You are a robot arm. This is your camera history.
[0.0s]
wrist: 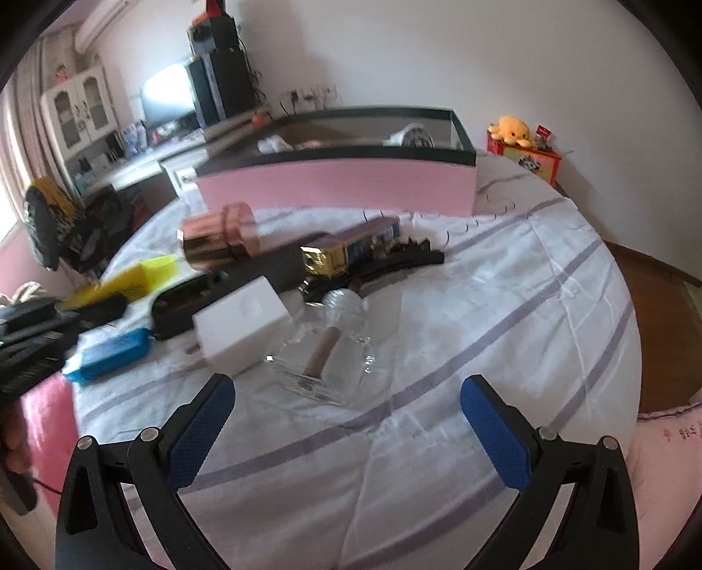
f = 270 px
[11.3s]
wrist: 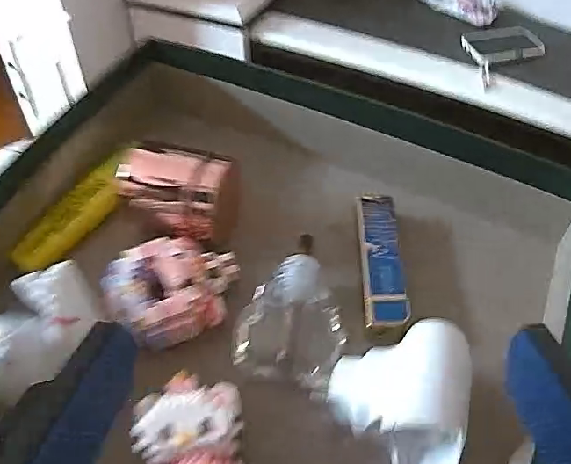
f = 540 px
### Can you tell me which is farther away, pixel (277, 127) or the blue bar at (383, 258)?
pixel (277, 127)

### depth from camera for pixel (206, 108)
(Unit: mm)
about 335 millimetres

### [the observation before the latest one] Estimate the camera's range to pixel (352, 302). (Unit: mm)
about 141 millimetres

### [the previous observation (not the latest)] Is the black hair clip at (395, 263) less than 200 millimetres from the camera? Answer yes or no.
yes

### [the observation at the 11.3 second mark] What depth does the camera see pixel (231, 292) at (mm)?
about 269 millimetres

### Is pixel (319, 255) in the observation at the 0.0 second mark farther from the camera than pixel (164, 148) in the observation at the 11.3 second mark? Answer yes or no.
no

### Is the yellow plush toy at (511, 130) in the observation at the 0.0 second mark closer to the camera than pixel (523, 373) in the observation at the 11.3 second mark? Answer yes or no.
no

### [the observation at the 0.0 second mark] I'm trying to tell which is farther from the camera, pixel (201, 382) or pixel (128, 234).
pixel (128, 234)

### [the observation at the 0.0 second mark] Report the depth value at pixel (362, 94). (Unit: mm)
about 999 millimetres

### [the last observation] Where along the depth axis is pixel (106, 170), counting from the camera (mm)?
about 301 millimetres

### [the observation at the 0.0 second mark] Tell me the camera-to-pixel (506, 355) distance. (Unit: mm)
about 116 millimetres

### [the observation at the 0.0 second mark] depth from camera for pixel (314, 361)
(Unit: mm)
about 121 millimetres

